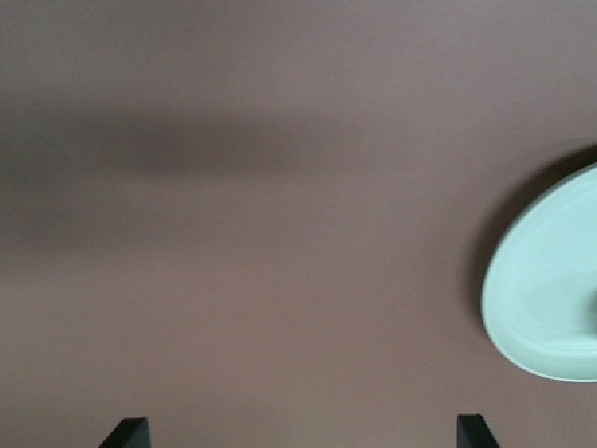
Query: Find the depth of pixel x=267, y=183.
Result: Pixel x=267, y=183 sits about 37.5 cm away.
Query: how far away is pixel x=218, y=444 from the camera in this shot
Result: I'd say 53.2 cm.
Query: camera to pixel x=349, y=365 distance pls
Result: It's about 46.8 cm away.
